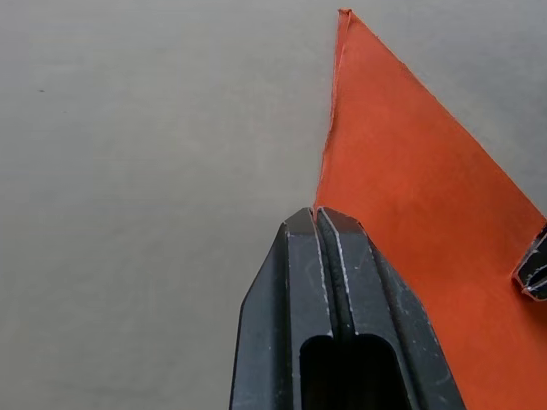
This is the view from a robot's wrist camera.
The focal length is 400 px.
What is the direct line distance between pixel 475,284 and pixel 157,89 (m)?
0.108 m

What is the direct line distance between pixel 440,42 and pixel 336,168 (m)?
0.080 m

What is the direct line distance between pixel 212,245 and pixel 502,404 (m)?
0.078 m

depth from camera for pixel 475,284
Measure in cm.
10.1 cm

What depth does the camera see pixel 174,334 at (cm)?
9.1 cm

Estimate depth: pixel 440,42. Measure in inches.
6.0 in

